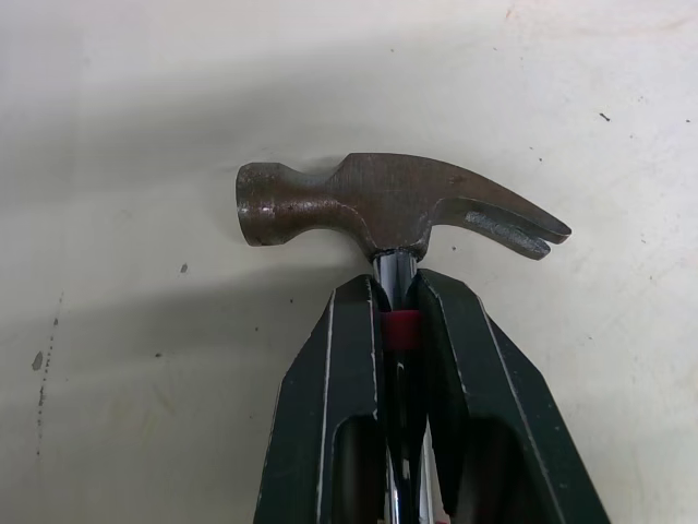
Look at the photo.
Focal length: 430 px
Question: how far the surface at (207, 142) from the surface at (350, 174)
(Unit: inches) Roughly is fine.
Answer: 2in

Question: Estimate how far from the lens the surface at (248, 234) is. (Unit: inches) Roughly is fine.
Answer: 4in

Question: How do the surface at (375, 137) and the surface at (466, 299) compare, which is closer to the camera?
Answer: the surface at (466, 299)

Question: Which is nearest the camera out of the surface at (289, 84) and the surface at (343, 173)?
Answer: the surface at (343, 173)

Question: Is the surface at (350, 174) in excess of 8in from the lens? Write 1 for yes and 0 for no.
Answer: 0

